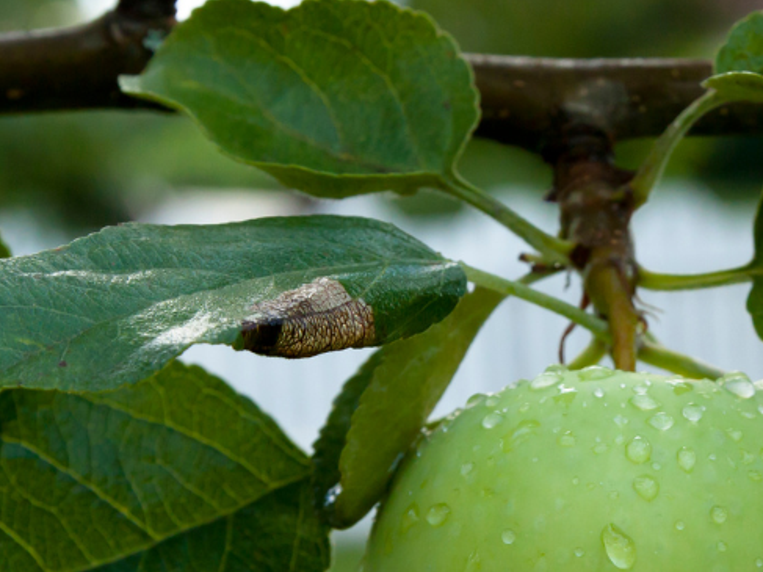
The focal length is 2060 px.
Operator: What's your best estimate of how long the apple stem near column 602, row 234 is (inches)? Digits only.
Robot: 1.3
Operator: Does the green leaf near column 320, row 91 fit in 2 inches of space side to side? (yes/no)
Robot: Yes
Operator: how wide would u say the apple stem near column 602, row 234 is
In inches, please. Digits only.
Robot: 0.3
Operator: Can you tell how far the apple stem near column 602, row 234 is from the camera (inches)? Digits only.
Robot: 10.9
